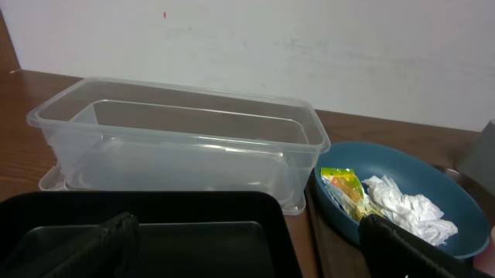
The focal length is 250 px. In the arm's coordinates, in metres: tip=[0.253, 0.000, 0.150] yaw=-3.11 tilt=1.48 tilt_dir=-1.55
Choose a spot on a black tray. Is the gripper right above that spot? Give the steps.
Black tray: at (213, 234)
Going straight down, the gripper lands: below the picture
Gap right in the picture ≈ -0.016 m
Gap up in the picture ≈ 0.120 m
Picture right, in the arm's axes = (cos(yaw), sin(yaw)) = (cos(-3.11), sin(-3.11)) = (-1.000, -0.032)
Picture up, in the arm's axes = (-sin(yaw), cos(yaw)) = (0.032, -1.000)
Move = gap right · picture right + gap up · picture up = -0.016 · (-1.000, -0.032) + 0.120 · (0.032, -1.000) = (0.020, -0.119) m
Goal = tip + move = (0.253, 0.000) + (0.020, -0.119) = (0.273, -0.119) m
Distance to move = √(0.020² + (-0.119)²) = 0.121 m
Lined up (within 0.02 m)? 0.121 ≥ 0.02, so no
